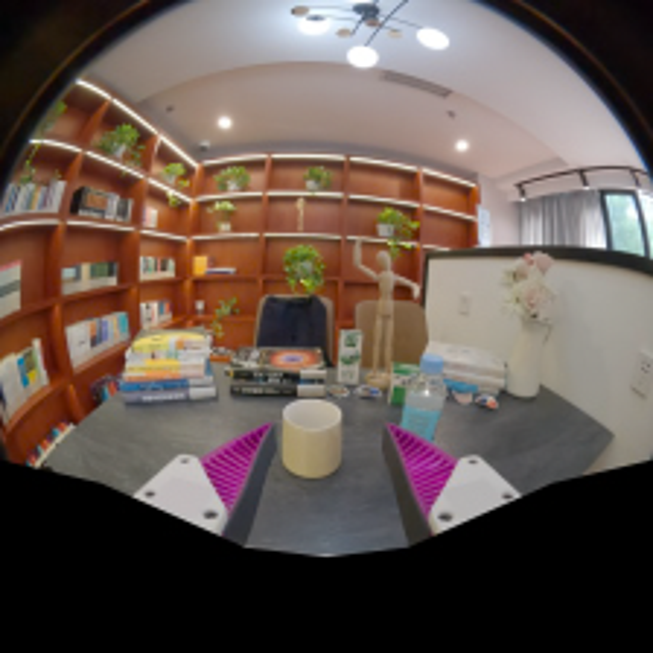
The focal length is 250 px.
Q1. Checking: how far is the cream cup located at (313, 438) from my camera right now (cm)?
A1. About 28.9 cm

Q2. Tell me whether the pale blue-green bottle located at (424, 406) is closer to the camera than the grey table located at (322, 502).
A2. No

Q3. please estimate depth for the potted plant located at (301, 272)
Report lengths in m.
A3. About 2.379 m

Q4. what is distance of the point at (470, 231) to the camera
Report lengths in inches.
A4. About 97.8 in

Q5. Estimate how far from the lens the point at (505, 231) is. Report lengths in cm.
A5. About 234.6 cm

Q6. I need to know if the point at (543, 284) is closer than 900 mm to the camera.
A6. Yes

